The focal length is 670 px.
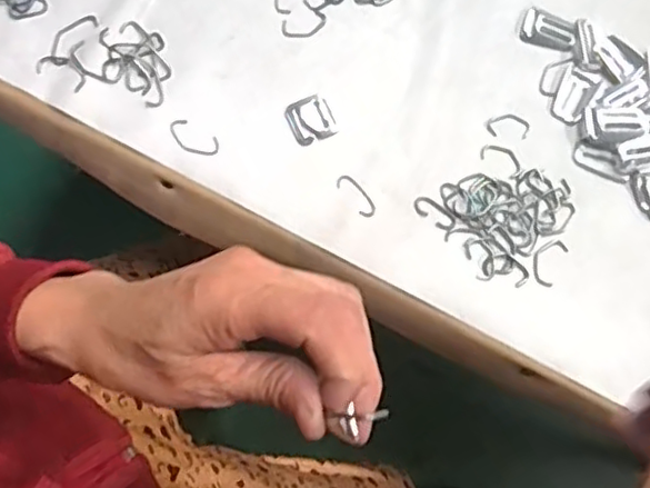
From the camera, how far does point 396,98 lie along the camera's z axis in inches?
18.53

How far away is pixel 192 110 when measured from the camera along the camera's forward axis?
1.511 feet

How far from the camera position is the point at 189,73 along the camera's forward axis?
1.522 ft

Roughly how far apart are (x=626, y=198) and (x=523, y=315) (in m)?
0.111

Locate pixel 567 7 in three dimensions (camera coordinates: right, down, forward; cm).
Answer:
(18.1, -17.9, 48.0)

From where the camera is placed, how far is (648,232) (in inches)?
18.77

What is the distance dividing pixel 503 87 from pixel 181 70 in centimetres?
23.4

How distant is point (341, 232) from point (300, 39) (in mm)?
144

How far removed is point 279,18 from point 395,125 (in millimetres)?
116

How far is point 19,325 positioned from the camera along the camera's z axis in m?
0.291

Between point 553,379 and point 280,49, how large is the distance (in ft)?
0.956

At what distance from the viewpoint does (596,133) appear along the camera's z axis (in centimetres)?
47.0

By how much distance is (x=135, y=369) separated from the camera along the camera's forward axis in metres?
0.271

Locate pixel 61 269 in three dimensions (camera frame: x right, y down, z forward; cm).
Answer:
(-12.4, 0.9, 31.9)

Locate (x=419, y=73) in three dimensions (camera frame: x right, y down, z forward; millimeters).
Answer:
(69, -126, 473)

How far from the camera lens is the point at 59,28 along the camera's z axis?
1.507 ft

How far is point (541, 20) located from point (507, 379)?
0.257m

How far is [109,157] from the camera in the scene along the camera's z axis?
1.522 ft
